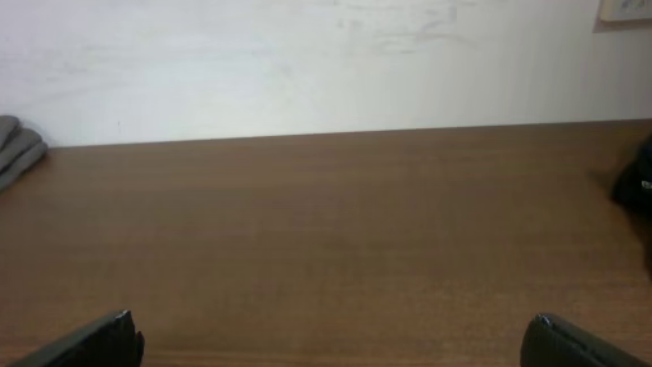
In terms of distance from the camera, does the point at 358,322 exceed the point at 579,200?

No.

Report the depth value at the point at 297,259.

~38.5 cm.

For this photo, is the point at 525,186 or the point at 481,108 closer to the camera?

The point at 525,186.

